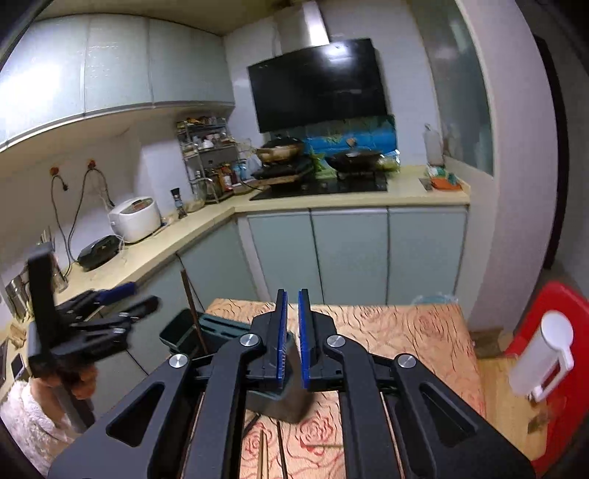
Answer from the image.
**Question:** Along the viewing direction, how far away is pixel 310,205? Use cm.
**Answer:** 106.0 centimetres.

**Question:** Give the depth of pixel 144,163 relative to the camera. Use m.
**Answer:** 1.060 metres.

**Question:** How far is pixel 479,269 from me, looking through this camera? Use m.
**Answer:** 0.662 metres.

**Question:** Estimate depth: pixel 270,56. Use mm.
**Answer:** 1214 millimetres.

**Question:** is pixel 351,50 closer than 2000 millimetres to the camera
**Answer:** Yes.

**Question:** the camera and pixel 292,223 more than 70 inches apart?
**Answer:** No.

